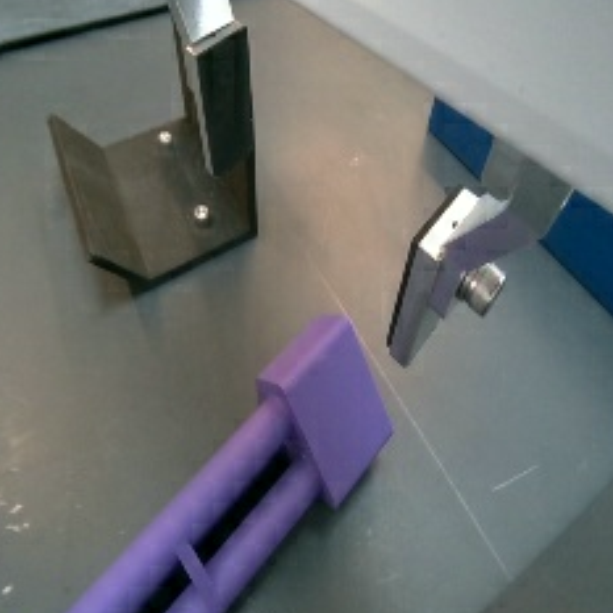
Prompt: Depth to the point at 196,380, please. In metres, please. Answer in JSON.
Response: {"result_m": 0.230}

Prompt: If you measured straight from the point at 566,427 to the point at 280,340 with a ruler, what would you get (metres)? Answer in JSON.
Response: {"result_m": 0.164}

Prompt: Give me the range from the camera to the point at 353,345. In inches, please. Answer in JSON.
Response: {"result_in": 7.3}

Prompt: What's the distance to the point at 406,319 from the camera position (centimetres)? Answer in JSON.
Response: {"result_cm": 13.4}

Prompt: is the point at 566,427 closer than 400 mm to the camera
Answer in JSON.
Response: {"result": true}

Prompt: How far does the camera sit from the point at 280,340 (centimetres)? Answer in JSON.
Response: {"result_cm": 24.7}

